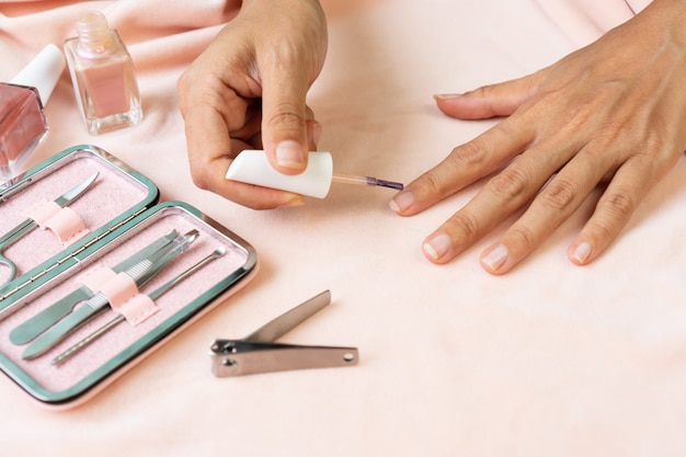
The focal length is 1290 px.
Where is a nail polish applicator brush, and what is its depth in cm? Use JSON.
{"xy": [301, 181], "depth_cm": 54.9}
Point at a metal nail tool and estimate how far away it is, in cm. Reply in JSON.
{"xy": [101, 298], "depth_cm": 52.7}
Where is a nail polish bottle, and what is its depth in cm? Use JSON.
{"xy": [102, 76], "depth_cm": 61.6}
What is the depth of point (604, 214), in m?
0.57
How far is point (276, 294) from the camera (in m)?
0.54
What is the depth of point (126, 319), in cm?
52.5
